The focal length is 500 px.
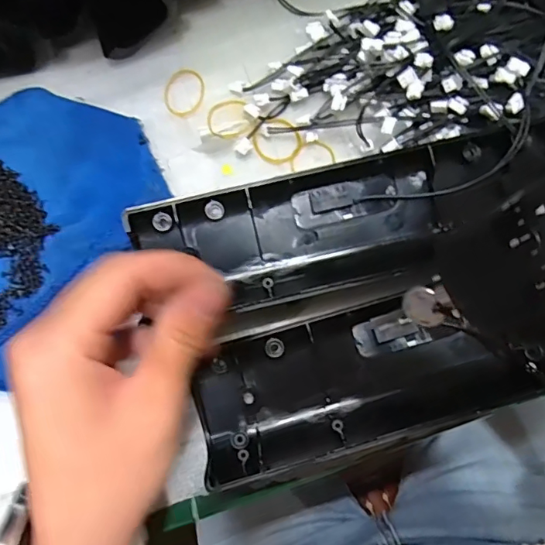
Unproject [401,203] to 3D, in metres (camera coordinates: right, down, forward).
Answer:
(0.075, -0.040, 0.290)

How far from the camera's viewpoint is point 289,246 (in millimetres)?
291

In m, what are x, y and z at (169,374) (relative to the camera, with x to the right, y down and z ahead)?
(-0.039, 0.038, 0.185)

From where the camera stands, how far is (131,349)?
0.18m

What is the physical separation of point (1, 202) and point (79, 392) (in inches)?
7.09

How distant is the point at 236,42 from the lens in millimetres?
331

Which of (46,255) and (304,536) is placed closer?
(46,255)

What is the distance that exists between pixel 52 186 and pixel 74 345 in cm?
17.0

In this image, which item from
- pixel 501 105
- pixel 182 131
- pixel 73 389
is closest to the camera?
pixel 73 389

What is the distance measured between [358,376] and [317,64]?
0.20m

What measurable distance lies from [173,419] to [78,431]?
0.108 ft

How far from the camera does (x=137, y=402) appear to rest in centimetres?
17.7

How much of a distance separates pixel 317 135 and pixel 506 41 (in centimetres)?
12.2

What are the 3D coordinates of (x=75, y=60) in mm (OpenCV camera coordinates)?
(-133, -142, 333)

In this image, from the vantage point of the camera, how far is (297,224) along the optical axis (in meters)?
0.29

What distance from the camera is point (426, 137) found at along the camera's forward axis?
302 millimetres

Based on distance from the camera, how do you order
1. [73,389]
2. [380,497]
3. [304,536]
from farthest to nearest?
[380,497], [304,536], [73,389]

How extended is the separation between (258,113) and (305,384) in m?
0.17

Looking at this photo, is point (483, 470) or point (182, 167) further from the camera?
point (483, 470)

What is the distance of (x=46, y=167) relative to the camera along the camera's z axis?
1.005 ft

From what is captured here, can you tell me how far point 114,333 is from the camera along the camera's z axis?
178mm

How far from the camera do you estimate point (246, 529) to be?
1.478 ft
